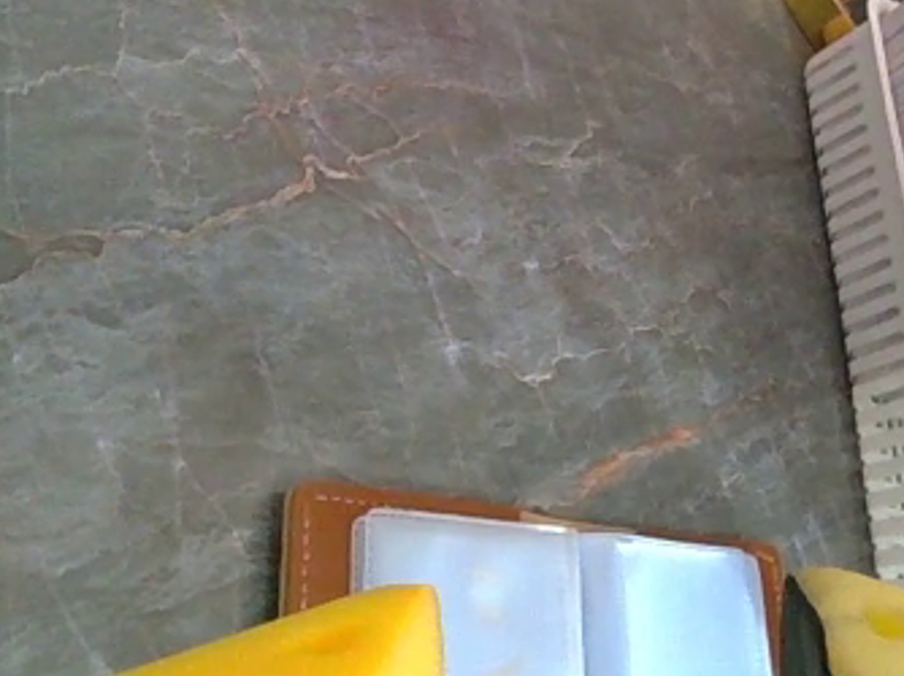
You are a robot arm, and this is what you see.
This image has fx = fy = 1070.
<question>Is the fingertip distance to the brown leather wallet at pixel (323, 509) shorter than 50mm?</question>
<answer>No.</answer>
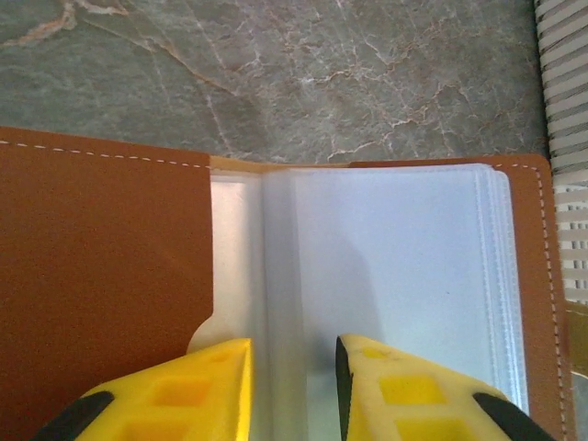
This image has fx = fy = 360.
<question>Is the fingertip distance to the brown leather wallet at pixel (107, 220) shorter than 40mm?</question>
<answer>No.</answer>
